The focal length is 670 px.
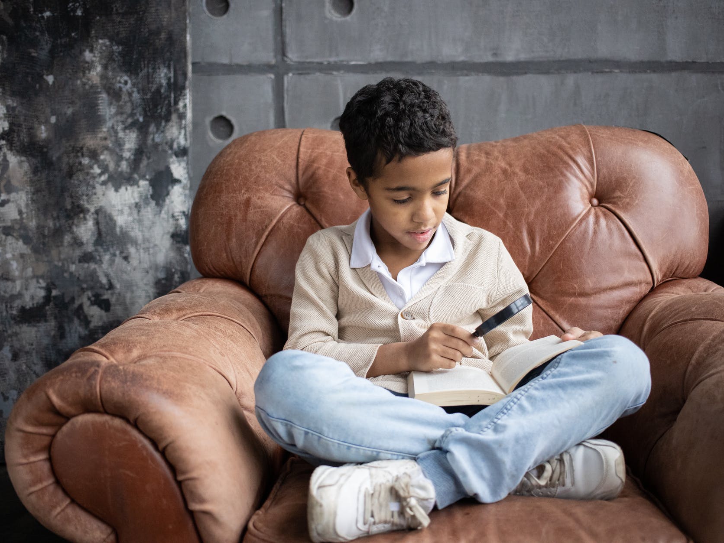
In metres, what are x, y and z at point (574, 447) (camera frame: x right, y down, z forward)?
(0.34, 0.28, 1.08)

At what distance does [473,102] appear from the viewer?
2192mm

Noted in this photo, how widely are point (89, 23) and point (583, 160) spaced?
5.04 feet

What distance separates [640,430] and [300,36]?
1.60 m

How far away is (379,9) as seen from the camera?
2166 mm

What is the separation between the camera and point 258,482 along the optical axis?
112 cm

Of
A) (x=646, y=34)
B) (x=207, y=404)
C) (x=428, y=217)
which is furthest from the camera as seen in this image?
(x=646, y=34)

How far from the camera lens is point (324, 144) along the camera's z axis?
5.71 feet

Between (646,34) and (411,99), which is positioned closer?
(411,99)

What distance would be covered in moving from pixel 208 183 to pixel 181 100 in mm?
508

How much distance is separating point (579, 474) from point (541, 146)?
2.94 ft

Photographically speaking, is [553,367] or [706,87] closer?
[553,367]

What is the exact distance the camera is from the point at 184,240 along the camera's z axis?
7.08ft

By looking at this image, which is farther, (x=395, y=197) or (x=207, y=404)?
(x=395, y=197)

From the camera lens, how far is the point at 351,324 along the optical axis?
1.45 metres

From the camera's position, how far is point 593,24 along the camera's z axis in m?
2.13

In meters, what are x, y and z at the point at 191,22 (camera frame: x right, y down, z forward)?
(-0.57, -0.83, 2.22)

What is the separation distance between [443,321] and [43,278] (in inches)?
55.1

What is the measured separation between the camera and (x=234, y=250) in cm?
168

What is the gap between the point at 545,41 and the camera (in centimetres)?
215

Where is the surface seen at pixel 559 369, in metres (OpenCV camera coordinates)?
(0.33, 0.16, 1.12)

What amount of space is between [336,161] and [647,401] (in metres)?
0.92

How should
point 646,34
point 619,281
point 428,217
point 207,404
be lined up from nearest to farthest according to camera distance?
point 207,404
point 428,217
point 619,281
point 646,34
